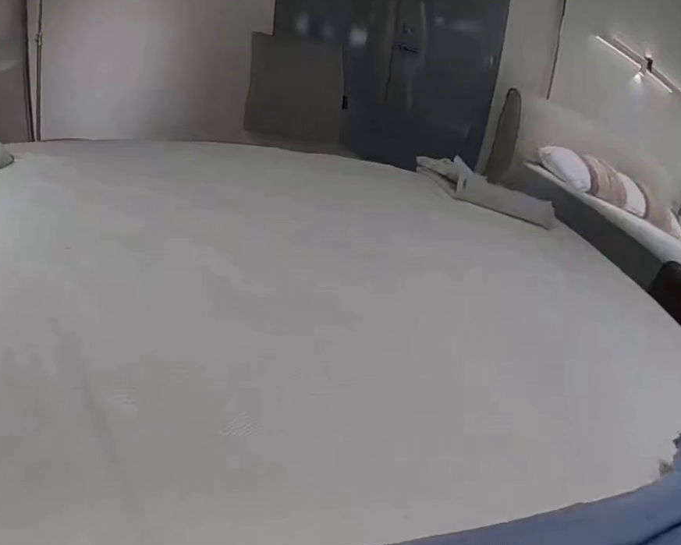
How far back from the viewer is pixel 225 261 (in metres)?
0.494

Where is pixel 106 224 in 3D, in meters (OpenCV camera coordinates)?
(-0.300, -0.076, 0.532)

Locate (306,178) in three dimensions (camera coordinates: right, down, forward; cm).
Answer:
(-6.1, -19.0, 89.8)

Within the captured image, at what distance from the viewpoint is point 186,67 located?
2266mm

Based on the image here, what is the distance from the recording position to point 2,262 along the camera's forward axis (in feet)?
1.309

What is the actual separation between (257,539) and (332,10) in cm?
275.9

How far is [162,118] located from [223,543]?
8.292ft

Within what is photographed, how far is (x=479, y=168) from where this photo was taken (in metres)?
3.127

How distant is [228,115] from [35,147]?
1684 millimetres

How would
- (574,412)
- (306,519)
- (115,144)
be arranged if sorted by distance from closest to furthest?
1. (306,519)
2. (574,412)
3. (115,144)

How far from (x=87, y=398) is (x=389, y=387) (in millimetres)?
238

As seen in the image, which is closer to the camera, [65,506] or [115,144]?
[65,506]

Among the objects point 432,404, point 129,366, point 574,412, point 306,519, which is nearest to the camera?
point 306,519

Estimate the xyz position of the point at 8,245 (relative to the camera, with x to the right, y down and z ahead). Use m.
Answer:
(-0.390, -0.054, 0.435)

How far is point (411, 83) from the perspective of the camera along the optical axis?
2727 millimetres

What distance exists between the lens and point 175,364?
32.0 cm

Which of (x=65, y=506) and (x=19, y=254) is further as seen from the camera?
(x=19, y=254)

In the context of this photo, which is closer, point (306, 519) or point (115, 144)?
point (306, 519)

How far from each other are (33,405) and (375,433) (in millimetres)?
249

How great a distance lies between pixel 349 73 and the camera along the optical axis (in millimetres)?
2589

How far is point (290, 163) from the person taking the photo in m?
1.002

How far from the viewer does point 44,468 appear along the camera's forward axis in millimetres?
203

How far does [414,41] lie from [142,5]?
1560 mm
